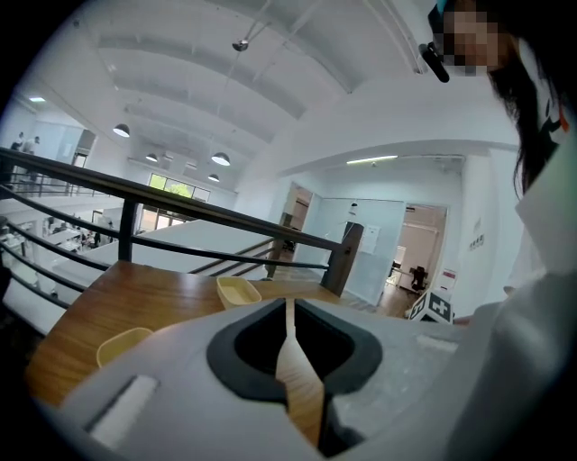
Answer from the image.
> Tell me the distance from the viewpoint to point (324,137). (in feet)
approximately 6.3 feet
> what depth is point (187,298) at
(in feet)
approximately 1.1 feet
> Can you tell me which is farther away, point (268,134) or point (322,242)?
point (268,134)
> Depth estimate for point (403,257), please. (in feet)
approximately 12.8 feet
